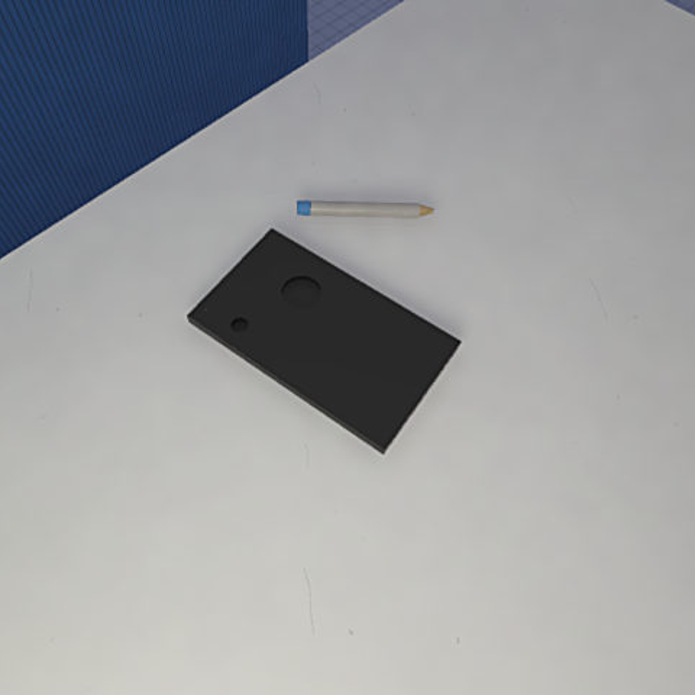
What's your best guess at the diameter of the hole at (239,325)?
approx. 1.1 cm
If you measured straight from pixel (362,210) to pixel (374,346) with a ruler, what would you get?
approx. 10.7 cm
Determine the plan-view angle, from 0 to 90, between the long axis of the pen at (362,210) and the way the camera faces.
approx. 85 degrees
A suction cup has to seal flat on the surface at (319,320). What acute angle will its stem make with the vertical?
approx. 0 degrees
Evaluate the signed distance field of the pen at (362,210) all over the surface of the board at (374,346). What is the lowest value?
approx. 2.3 cm
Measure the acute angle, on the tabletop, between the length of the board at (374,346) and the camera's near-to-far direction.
approx. 60 degrees
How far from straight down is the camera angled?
approx. 28 degrees
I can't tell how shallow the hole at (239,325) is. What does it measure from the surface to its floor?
approx. 0.5 cm
